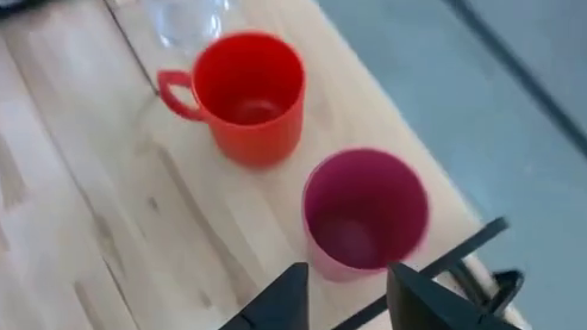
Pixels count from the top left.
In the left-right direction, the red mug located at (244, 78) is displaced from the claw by 7.8 cm to the left.
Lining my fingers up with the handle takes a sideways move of 12.7 cm to the left.
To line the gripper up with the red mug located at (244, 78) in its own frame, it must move 4.7 cm up.
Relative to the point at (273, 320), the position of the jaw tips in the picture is higher.
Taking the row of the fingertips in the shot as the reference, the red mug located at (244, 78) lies above it.
